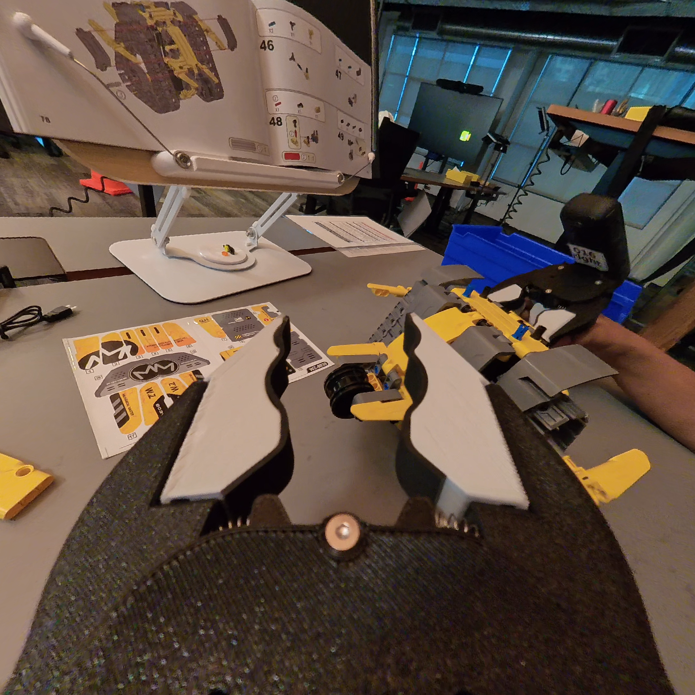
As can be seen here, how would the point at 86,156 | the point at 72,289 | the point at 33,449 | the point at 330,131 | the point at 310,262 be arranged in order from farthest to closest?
the point at 310,262
the point at 330,131
the point at 72,289
the point at 86,156
the point at 33,449

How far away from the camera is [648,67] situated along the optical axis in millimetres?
4102

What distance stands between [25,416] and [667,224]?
24.059 ft

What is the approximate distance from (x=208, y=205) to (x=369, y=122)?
9.567 feet

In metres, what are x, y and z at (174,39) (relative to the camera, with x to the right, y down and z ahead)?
(-0.128, -0.229, 0.216)

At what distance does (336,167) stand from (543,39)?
6.52 meters

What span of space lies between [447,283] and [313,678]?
0.697 feet

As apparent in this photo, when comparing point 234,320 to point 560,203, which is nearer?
point 234,320

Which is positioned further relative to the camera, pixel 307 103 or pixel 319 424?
pixel 307 103

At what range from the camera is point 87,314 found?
26.8 centimetres

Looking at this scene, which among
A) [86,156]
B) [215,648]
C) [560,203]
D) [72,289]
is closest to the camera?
[215,648]

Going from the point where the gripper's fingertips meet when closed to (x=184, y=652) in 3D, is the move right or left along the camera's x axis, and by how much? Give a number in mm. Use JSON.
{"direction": "left", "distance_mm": 22}

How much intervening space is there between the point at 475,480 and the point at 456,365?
0.141 feet

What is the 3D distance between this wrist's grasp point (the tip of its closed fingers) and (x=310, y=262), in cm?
36.9

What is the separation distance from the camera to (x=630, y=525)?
0.783 ft

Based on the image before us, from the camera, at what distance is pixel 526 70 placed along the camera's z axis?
4966 mm

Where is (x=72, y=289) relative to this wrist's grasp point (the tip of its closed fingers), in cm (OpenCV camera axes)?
(-27.2, -4.3, 13.7)

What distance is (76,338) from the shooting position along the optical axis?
0.24 meters

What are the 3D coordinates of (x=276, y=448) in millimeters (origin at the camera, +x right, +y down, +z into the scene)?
(-17, 25, 71)

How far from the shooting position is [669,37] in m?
3.50

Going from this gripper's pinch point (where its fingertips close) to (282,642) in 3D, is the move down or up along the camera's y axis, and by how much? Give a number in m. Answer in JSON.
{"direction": "down", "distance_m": 0.055}

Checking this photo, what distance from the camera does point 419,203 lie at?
3.12 metres

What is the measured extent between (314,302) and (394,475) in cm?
24.6

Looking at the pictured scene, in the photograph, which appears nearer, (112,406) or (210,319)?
(112,406)

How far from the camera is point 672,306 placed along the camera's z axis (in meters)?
2.08

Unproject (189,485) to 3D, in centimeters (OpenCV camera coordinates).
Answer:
(-3.4, 3.0, 6.3)

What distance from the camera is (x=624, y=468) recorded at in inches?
5.94
